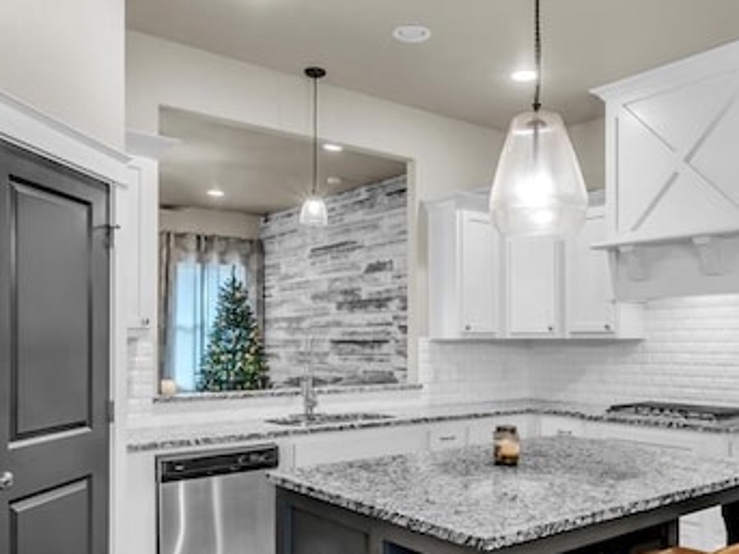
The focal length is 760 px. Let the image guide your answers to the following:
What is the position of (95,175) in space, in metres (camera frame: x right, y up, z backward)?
(-1.07, 0.39, -3.20)

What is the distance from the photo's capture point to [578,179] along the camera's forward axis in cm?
258

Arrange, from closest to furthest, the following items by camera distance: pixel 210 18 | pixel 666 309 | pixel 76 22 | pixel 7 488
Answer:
1. pixel 7 488
2. pixel 76 22
3. pixel 210 18
4. pixel 666 309

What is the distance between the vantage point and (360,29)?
4.11 meters

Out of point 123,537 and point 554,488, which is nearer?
point 554,488

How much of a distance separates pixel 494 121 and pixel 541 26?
167cm

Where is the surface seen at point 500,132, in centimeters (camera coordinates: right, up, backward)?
(102, 109, -589)

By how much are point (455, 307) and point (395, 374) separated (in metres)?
1.22

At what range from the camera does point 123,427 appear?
10.9 ft

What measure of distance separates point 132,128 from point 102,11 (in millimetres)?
1005

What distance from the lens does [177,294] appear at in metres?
8.55

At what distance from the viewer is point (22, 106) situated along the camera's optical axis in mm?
2724

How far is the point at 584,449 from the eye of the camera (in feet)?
9.42

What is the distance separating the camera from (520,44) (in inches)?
167

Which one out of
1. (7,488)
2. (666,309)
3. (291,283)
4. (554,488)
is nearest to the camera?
(554,488)

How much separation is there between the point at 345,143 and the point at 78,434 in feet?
8.81

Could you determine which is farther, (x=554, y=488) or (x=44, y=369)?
(x=44, y=369)

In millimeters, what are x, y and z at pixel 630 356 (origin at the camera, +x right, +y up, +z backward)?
(1821, -555, -5096)

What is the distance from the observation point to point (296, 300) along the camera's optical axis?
26.6ft

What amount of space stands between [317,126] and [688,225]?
7.59 ft

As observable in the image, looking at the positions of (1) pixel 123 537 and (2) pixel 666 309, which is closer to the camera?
(1) pixel 123 537

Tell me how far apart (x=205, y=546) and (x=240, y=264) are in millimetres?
5558

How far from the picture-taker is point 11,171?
2.70m
